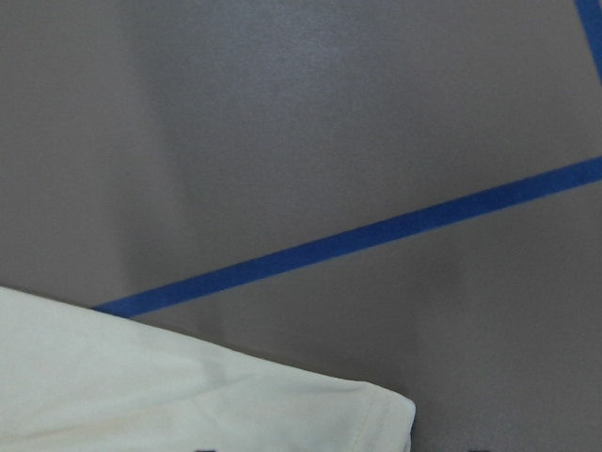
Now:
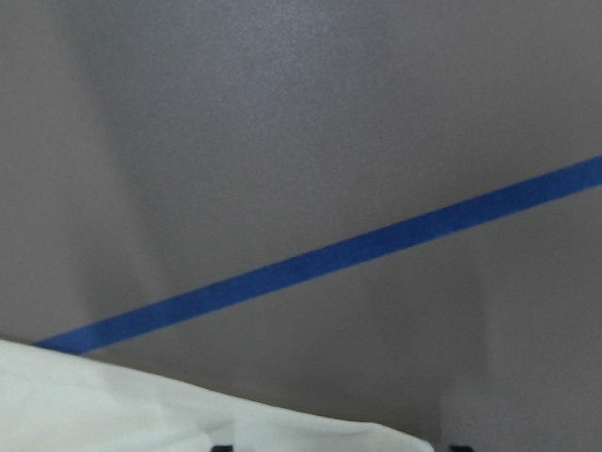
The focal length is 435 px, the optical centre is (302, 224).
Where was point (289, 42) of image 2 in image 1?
[307, 69]
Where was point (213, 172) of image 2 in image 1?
[242, 172]
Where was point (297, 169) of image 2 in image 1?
[310, 171]
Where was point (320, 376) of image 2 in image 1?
[323, 342]
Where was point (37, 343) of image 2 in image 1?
[93, 307]
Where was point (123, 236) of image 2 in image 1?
[167, 222]
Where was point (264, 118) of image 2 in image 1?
[285, 130]
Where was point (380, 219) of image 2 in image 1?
[377, 215]
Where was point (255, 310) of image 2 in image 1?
[272, 285]
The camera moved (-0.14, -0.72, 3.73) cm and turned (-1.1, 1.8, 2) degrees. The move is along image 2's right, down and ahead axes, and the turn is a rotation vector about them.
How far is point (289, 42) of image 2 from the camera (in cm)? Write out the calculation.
Same point in image 1: (307, 69)
Lens distortion: small
With the camera's turn undone = (307, 69) rotated by (1.1, -1.8, -2) degrees = (288, 60)
Shift in y = 60 − 42 = 18 px
Pixels from centre = 60 − 224 = -164 px
Depth = (focal length × move down − pixels from centre × move ahead) ÷ shift = (435 × (-0.72) − (-164) × 3.73) ÷ 18 = (-313.2 − (-611.72)) ÷ 18 = 298.52 ÷ 18 = 16.6 cm
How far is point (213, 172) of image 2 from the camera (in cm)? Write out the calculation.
Same point in image 1: (242, 172)
Lens distortion: small
With the camera's turn undone = (242, 172) rotated by (1.1, -1.8, -2) degrees = (226, 166)
Shift in x = 226 − 213 = 13 px
Pixels from centre = 226 − 302 = -76 px
Depth = (focal length × move right − pixels from centre × move ahead) ÷ shift = (435 × (-0.14) − (-76) × 3.73) ÷ 13 = (-60.9 − (-283.48)) ÷ 13 = 222.58 ÷ 13 = 17.1 cm
